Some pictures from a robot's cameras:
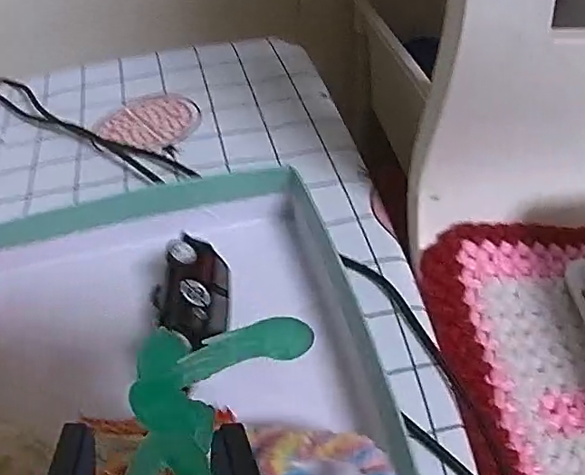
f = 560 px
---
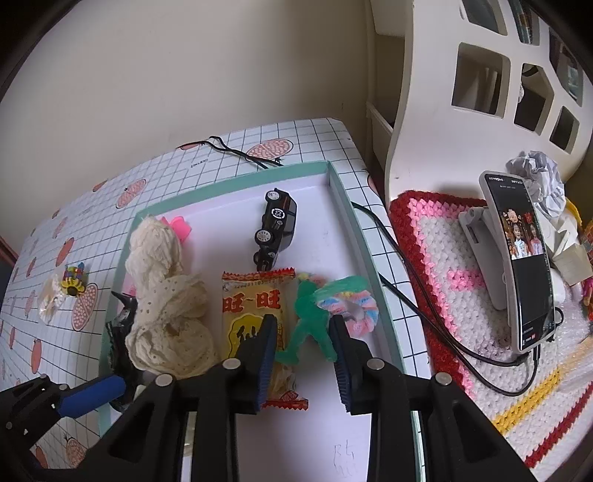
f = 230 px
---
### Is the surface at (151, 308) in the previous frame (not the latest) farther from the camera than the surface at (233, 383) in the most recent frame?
Yes.

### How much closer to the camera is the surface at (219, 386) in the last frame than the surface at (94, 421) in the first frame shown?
126 mm.

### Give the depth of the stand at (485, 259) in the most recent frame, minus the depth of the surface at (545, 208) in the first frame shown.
-104 mm.

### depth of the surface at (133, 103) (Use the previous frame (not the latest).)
363 mm.

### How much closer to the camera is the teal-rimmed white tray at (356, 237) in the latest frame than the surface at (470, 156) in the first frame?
79 mm.

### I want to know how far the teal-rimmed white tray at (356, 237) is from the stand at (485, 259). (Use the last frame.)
144 mm.

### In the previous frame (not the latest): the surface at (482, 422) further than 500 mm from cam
No.

